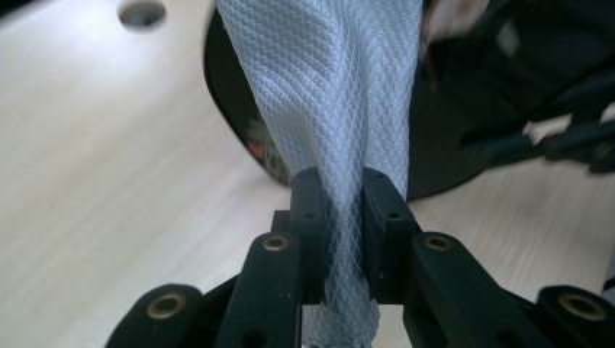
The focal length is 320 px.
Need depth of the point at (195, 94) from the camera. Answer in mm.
Roughly 304 millimeters from the viewpoint.
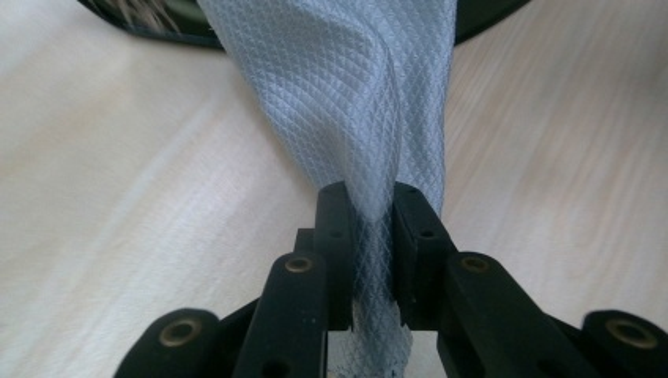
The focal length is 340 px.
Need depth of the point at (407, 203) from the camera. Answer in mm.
Roughly 80 millimeters from the viewpoint.
